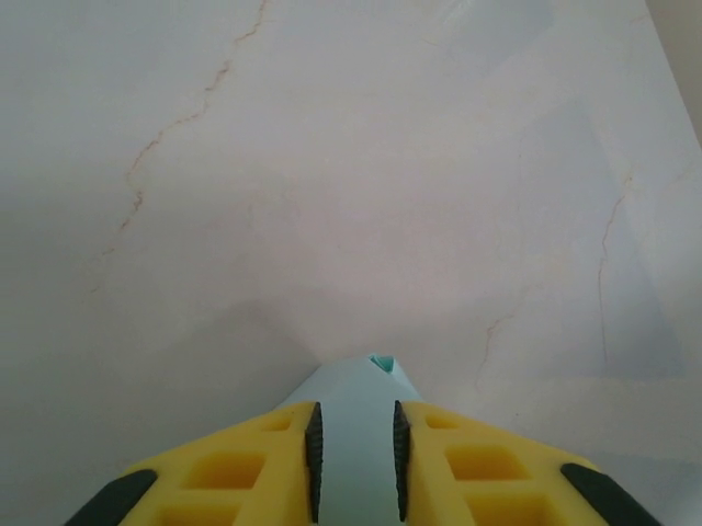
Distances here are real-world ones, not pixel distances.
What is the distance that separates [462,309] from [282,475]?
154 millimetres

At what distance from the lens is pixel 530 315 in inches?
9.07

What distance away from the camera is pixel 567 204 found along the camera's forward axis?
0.28m

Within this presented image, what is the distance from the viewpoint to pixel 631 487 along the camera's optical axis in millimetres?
243

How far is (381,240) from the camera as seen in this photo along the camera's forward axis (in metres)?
0.19

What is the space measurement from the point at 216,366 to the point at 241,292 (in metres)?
0.03

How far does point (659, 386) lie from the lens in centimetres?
28.8

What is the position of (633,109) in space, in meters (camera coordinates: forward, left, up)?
(0.380, -0.251, 0.137)

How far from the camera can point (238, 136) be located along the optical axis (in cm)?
16.1

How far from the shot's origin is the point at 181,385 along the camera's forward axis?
131 millimetres

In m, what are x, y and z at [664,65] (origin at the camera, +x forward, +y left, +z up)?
(0.459, -0.336, 0.212)

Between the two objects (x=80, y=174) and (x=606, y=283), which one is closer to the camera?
(x=80, y=174)

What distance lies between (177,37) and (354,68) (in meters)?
0.08

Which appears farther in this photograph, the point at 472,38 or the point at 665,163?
the point at 665,163

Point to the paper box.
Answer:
(353, 438)

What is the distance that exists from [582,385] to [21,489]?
0.826 ft

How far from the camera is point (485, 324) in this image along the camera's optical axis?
0.21 metres
